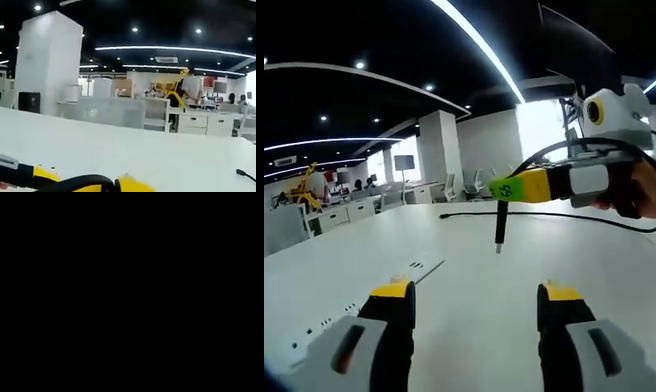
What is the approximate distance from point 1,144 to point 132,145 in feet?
1.508

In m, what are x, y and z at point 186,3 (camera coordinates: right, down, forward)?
(1.239, -1.875, 2.727)

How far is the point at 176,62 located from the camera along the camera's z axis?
533.5 centimetres

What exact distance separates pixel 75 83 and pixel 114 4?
1952mm

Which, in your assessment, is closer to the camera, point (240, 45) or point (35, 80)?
point (35, 80)

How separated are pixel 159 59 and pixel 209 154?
195.40 inches

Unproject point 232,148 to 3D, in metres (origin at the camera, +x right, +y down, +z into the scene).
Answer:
(0.441, 0.208, 0.536)

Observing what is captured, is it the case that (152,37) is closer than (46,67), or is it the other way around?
(46,67)

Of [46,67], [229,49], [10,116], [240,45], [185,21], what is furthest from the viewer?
[229,49]

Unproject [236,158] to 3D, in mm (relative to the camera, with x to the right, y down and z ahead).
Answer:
(374, 204, 421)

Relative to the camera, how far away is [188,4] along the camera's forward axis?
274.1 centimetres

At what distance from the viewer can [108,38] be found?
191.02 inches

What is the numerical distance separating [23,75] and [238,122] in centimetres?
384.8

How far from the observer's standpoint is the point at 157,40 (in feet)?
15.580

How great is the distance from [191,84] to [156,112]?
197.0cm

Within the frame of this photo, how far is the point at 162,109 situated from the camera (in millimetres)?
2065

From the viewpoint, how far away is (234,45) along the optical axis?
4.141m

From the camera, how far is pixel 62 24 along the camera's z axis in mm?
2770

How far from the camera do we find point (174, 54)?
17.084ft

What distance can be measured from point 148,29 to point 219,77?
357.2 cm

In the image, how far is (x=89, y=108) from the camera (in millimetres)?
989

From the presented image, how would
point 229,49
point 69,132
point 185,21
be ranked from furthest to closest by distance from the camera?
point 229,49, point 185,21, point 69,132

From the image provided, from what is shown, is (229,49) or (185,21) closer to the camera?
(185,21)
